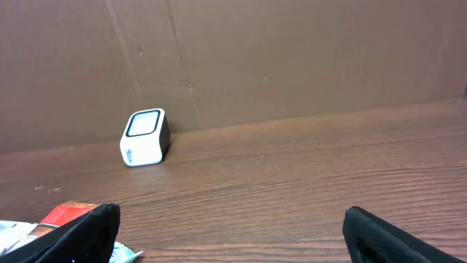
With a left-right mirroring error, which side of the gripper would the white barcode scanner show up on in the camera image, right or left?
Answer:
Right
Would it be wrong to say the gripper is to the right of the white barcode scanner in the wrist camera image?
Answer:
No
If the teal packet at column 125, row 252 were pushed a little toward the right edge of the frame, would it get farther from the centre?
Answer:
No
Would it be a mistake to say the white barcode scanner is farther from the camera than the teal packet at column 125, row 252?
Answer:
No
Were both items moved onto the same ray from the camera without changing their distances, which would be the occluded one, the white barcode scanner or the teal packet at column 125, row 252?
Answer:
The white barcode scanner
